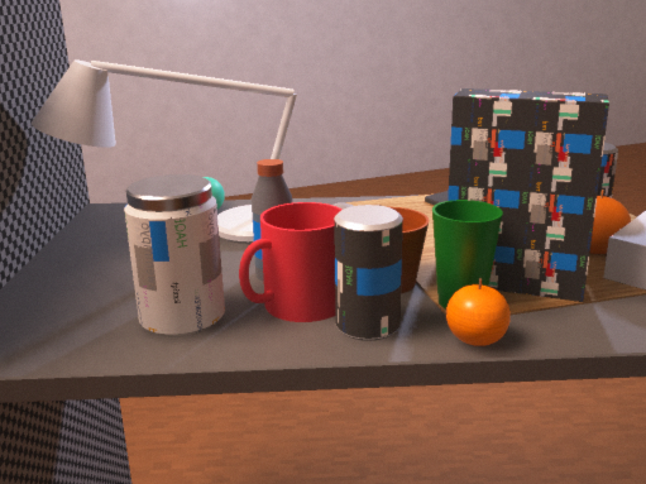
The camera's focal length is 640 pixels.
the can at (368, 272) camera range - 60.4 cm
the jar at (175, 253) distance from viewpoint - 61.4 cm
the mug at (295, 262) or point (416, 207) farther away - point (416, 207)
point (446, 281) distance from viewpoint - 67.0 cm
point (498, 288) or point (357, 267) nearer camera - point (357, 267)
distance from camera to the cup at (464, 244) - 64.1 cm
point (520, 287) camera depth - 71.4 cm
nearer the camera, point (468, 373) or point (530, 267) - point (468, 373)
